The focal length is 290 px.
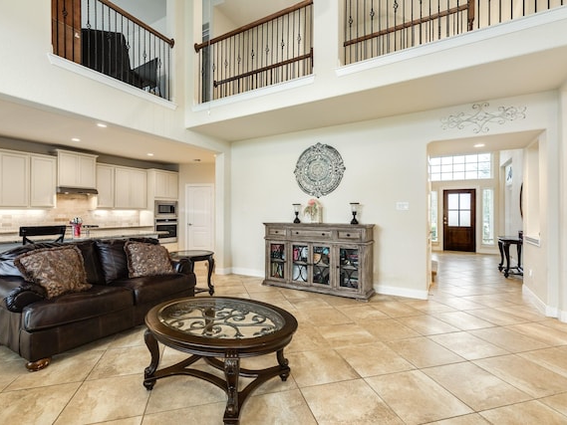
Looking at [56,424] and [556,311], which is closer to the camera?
[56,424]

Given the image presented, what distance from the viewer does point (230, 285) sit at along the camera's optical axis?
15.6 ft

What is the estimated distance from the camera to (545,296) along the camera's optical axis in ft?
11.6

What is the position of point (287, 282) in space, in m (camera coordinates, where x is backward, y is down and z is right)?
(-4.61, 1.10, 0.06)

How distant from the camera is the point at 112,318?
8.66 feet

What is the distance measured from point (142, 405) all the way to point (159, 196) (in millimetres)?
6065

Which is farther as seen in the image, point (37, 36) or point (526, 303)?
point (526, 303)

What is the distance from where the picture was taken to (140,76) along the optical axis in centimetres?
456

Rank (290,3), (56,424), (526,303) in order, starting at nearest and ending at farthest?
(56,424)
(526,303)
(290,3)

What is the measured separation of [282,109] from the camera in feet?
13.2

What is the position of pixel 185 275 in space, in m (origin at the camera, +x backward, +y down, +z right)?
(-3.46, 0.74, -1.16)

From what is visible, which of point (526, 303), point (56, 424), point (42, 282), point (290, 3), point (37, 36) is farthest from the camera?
point (290, 3)

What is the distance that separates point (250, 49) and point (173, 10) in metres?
1.66

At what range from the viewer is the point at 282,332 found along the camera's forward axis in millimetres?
1760

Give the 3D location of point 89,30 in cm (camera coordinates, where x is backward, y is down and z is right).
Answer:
(-386, -241, -257)

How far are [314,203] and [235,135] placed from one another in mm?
1933

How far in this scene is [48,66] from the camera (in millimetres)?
3148

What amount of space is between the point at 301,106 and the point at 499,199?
7.77 m

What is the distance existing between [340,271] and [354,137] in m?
2.06

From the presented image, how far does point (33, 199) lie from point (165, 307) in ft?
15.6

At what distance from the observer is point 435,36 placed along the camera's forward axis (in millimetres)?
5119

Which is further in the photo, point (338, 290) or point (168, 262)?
point (338, 290)

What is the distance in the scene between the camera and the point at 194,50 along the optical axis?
190 inches
